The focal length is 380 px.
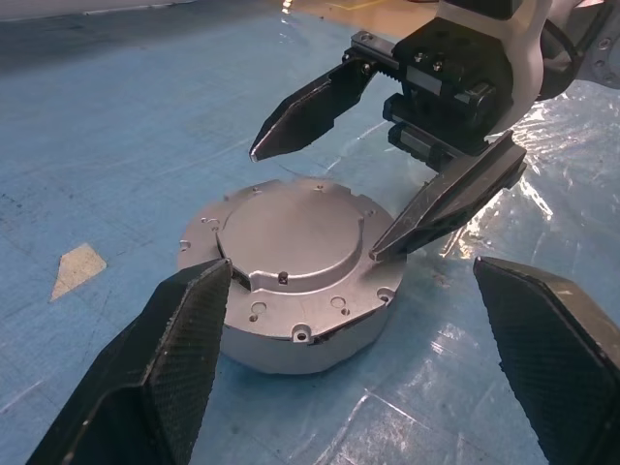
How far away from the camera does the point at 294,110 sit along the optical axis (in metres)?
0.181

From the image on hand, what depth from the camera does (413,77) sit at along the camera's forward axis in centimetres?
16.3

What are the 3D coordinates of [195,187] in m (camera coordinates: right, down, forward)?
(-0.079, -0.034, 0.252)

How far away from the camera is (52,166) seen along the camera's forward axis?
261 mm

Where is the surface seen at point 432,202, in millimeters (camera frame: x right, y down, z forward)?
(44, -13, 143)

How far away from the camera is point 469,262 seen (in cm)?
21.8

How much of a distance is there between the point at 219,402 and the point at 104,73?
39.2 centimetres

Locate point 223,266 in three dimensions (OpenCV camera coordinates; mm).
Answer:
(-23, 7, 96)

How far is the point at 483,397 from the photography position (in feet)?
0.512

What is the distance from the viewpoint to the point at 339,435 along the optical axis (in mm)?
141

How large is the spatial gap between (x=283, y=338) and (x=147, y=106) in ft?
0.991

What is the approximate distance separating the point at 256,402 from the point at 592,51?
0.238 m

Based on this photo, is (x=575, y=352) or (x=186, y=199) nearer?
(x=575, y=352)

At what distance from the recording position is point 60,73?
39.1cm

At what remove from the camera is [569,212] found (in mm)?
264

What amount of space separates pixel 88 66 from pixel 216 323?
44.2 centimetres

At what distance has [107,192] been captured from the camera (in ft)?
0.788

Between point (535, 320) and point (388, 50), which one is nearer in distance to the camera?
point (535, 320)

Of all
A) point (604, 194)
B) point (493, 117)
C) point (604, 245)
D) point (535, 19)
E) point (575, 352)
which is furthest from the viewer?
point (604, 194)

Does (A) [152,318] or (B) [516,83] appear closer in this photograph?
(A) [152,318]

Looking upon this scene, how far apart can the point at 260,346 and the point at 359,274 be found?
4.9 centimetres

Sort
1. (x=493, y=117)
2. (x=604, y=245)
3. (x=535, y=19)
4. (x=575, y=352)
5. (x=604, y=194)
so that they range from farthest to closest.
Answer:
(x=604, y=194), (x=604, y=245), (x=493, y=117), (x=535, y=19), (x=575, y=352)

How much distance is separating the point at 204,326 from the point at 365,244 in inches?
3.74
